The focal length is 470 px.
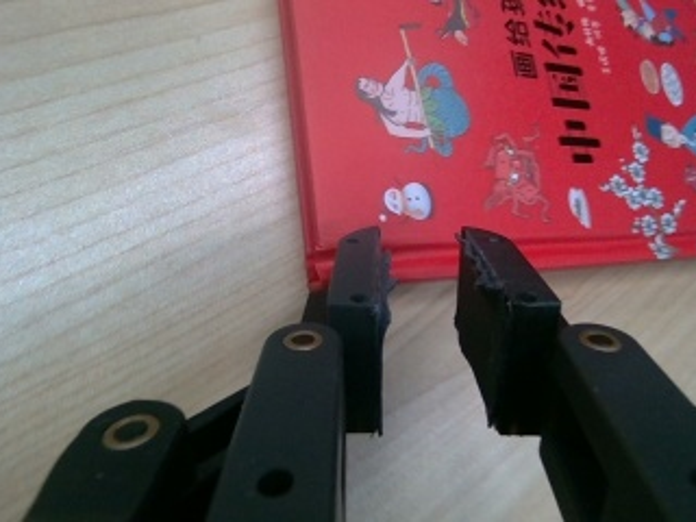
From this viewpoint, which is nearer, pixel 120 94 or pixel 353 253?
pixel 353 253

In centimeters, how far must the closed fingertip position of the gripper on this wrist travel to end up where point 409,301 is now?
1.8

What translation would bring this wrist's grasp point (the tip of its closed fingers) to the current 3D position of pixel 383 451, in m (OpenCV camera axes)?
(-0.007, 0.045, 0.005)

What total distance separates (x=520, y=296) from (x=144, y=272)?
79mm

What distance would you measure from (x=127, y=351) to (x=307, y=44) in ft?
0.27

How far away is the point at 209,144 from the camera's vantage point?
0.12 meters

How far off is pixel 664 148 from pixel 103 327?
18.2 cm

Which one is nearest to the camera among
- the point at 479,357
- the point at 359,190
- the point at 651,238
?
the point at 479,357

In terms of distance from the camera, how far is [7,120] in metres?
0.10

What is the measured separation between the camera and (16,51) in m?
0.10

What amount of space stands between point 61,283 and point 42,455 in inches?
1.31

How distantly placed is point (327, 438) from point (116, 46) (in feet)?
0.35

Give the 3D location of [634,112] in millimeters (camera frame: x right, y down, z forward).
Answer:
(100, -52, 158)

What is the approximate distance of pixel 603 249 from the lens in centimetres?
14.1

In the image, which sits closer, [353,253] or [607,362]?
[607,362]

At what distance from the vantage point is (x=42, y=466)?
0.09 m

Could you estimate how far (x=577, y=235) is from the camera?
0.13 m

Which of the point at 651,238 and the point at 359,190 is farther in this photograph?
the point at 651,238

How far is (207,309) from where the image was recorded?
10.8 centimetres

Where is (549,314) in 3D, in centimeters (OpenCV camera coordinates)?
(3.1, 0.8, 7.0)

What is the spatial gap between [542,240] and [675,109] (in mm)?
96

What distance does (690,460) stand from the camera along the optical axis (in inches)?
1.86

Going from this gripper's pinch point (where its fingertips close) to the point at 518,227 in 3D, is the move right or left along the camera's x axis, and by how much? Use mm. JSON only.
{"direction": "right", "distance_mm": 29}

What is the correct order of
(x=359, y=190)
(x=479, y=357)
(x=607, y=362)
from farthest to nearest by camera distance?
1. (x=359, y=190)
2. (x=479, y=357)
3. (x=607, y=362)

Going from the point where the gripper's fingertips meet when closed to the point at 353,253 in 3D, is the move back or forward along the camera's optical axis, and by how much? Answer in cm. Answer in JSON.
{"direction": "back", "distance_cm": 2.3}

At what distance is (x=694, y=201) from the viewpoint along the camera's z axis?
16.2 centimetres

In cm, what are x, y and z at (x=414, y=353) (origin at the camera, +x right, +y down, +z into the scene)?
(1.8, 2.4, 12.4)
